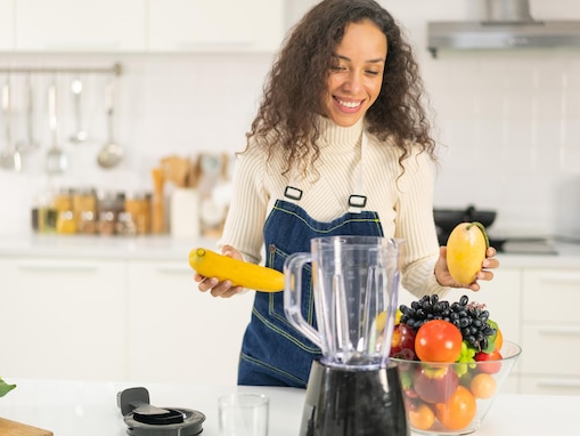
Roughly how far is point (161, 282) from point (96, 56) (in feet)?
3.63

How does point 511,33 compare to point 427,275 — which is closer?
point 427,275

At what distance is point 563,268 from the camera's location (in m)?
3.32

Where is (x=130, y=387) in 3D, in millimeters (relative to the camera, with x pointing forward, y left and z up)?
(1726, 286, -304)

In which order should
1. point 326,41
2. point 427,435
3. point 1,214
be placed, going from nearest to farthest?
point 427,435 < point 326,41 < point 1,214

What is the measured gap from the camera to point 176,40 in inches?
144

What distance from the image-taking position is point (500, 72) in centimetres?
386

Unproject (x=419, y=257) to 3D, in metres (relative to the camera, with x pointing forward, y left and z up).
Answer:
(2.07, -0.28, -0.08)

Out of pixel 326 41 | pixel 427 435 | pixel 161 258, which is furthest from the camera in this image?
pixel 161 258

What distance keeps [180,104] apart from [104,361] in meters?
1.14

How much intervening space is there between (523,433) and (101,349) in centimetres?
227

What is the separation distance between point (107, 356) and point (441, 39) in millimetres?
1703

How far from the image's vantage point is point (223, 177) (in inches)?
155

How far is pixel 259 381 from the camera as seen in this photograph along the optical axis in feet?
6.55

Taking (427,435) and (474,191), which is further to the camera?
(474,191)

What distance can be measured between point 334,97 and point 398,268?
2.44 feet

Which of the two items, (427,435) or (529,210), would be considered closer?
(427,435)

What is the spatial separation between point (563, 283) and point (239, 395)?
2.31 metres

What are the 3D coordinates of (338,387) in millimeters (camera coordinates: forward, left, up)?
(1269, -65, -223)

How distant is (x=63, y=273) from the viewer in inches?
138

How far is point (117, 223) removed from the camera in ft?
12.9

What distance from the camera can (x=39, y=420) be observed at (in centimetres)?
156

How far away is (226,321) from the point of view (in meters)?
3.48
